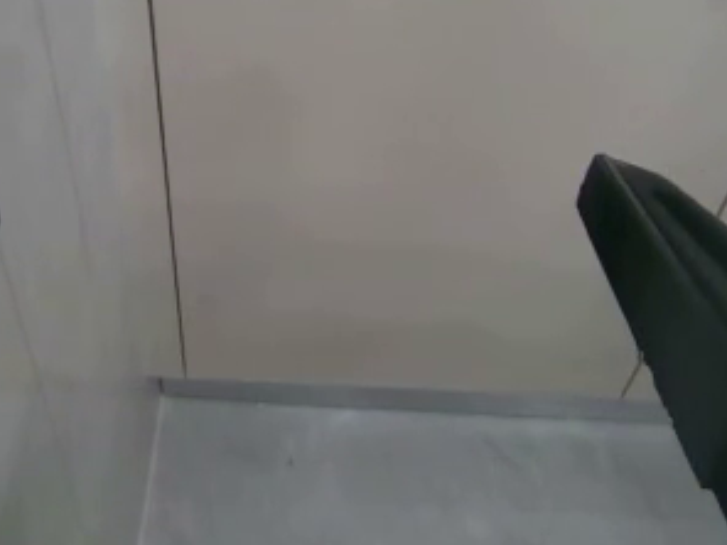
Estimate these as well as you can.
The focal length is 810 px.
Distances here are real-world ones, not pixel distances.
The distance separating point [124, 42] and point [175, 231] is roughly 16.3 cm.
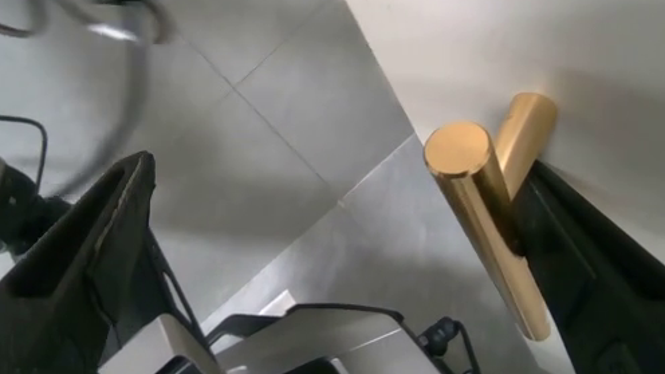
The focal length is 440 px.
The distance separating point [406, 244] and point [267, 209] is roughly 28.0 cm.
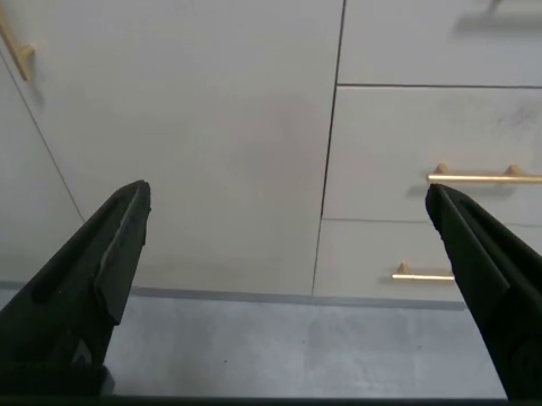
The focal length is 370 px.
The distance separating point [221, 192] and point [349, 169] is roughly 19.7 cm.
